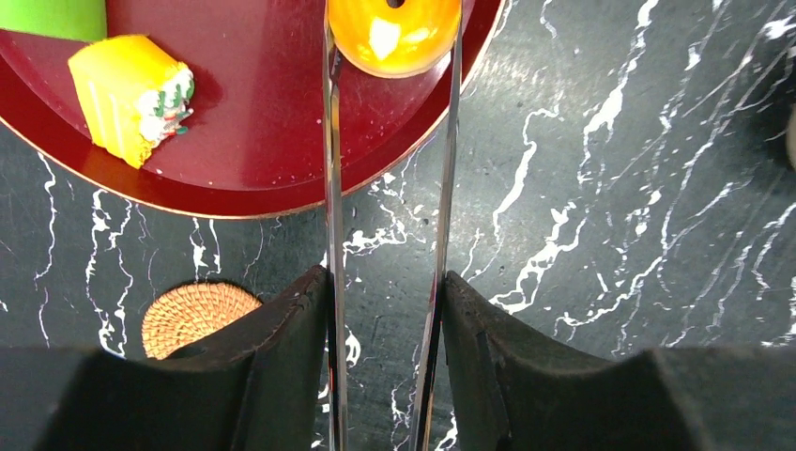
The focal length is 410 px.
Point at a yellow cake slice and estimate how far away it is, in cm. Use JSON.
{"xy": [133, 84], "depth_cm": 19.1}
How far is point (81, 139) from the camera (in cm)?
23.6
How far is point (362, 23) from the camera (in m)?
0.150
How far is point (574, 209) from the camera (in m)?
0.264
